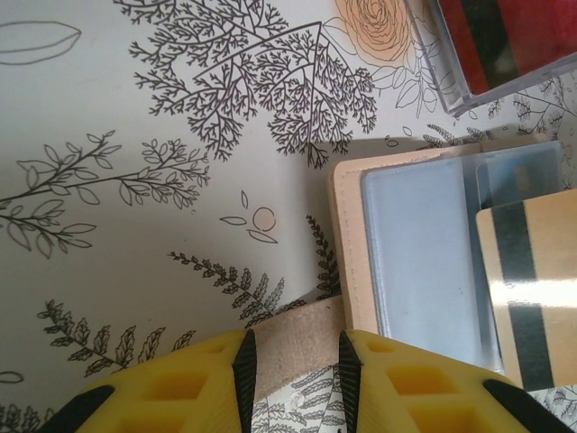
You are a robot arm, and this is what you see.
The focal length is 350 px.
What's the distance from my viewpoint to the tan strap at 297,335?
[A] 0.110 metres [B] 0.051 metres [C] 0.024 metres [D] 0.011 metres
[A] 0.110 metres

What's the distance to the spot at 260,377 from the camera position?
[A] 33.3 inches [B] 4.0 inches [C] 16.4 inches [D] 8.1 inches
[B] 4.0 inches

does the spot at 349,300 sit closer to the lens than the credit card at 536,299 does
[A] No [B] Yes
[B] Yes

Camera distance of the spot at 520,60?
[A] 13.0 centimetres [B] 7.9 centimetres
[A] 13.0 centimetres

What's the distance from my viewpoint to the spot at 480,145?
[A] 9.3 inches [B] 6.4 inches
[B] 6.4 inches

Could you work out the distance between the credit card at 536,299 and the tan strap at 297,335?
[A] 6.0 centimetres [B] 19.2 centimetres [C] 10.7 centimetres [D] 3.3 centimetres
[C] 10.7 centimetres

